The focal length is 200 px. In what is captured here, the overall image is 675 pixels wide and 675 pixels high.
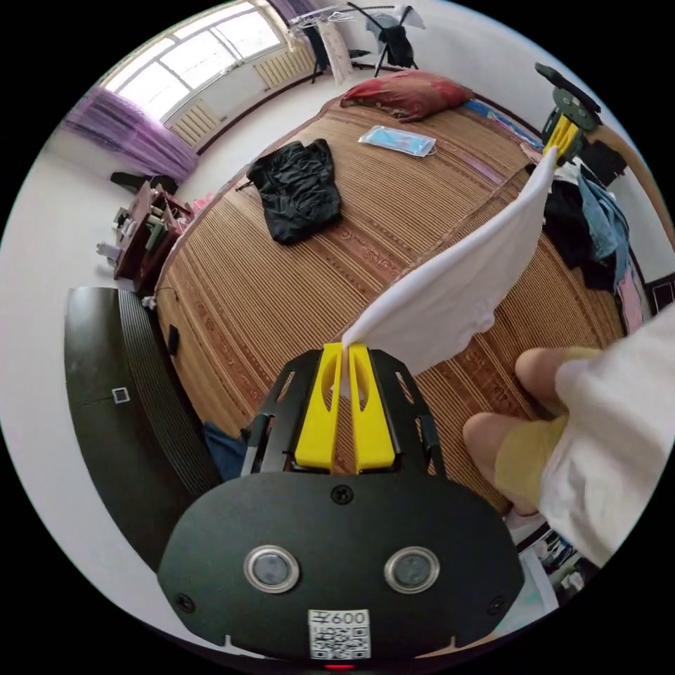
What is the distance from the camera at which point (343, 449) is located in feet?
2.100

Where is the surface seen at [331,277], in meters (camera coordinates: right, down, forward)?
(-0.035, -0.232, 0.667)

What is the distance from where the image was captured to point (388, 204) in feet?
2.047

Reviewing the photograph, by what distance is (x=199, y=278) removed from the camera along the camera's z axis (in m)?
0.836

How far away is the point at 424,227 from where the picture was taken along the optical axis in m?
0.591

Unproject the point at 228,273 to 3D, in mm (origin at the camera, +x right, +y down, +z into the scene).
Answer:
(-514, -318, 784)

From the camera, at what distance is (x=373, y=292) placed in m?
0.628

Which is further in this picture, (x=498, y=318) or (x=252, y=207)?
(x=252, y=207)

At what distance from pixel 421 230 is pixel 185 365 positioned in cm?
124.3

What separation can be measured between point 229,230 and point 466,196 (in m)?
1.075

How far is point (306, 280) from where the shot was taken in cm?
69.0

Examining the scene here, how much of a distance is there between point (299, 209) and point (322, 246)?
7.18 inches

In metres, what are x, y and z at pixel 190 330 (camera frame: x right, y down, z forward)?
(-0.777, -0.070, 0.840)

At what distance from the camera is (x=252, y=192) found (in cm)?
78.4

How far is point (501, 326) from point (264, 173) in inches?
48.75

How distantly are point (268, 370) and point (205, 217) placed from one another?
1012 mm

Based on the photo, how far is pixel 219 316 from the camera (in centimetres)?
78.8

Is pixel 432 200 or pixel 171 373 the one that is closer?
pixel 432 200

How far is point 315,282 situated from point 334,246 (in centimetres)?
15.1

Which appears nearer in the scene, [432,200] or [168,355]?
[432,200]

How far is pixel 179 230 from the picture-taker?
38.44 inches
